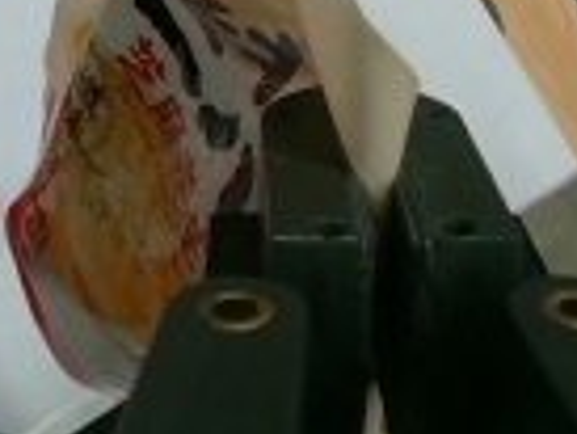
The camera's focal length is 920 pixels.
the point at (456, 250) depth value ... 7.7cm
camera-to-point at (549, 132) distance ... 45.2cm
the point at (317, 225) depth ... 8.1cm
the point at (541, 132) camera distance ... 44.9cm
depth excess of the point at (6, 191) over the point at (448, 191) ... 24.4cm
Euclidean distance the point at (456, 250) to the point at (317, 225) ... 1.2cm
